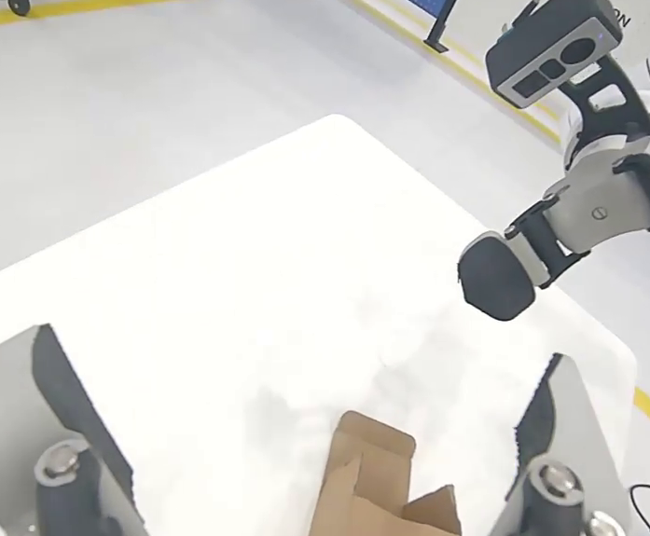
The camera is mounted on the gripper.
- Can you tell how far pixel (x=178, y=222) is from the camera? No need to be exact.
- 47 cm
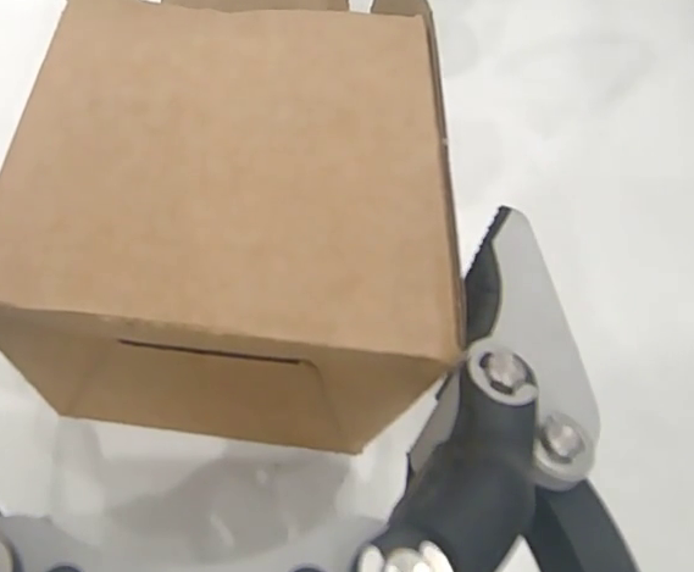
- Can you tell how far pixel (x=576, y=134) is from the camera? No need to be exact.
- 23 cm
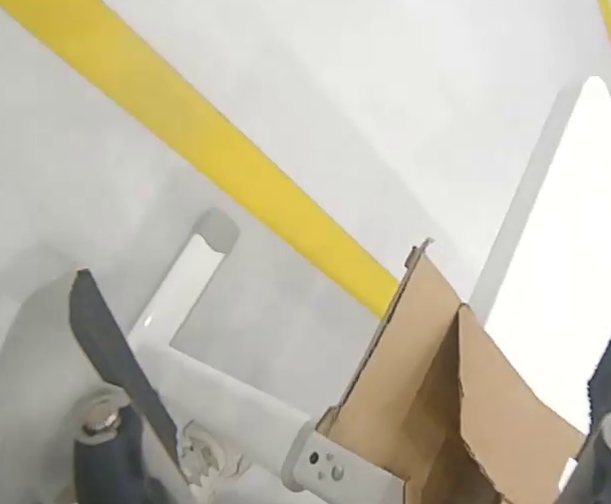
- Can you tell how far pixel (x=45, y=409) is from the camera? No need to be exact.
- 8 cm
